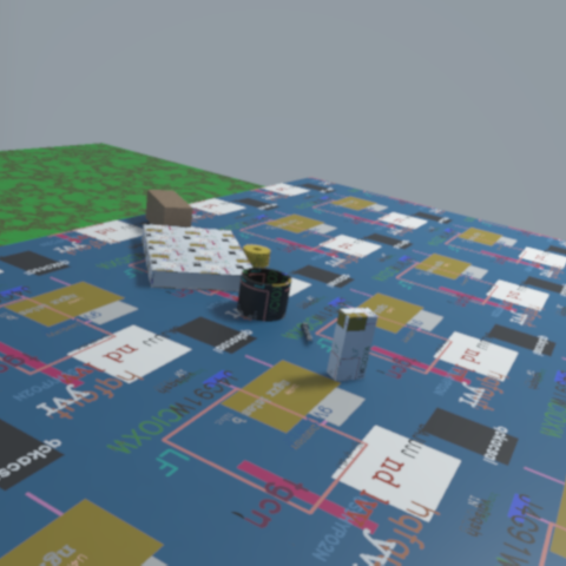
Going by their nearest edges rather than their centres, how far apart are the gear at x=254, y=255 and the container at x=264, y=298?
126 mm
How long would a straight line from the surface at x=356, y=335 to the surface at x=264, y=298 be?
148 mm
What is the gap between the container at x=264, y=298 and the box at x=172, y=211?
250 mm
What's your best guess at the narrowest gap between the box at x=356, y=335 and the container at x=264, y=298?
121 mm
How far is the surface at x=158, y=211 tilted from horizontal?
89°
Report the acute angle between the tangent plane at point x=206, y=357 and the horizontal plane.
0°
